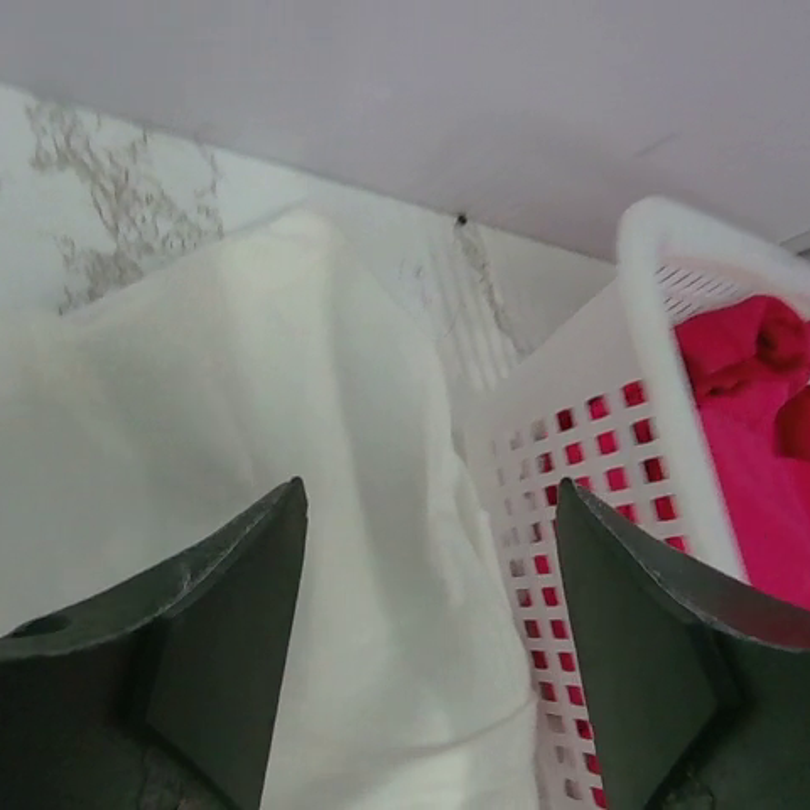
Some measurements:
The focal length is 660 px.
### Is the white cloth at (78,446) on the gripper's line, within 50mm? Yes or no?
No

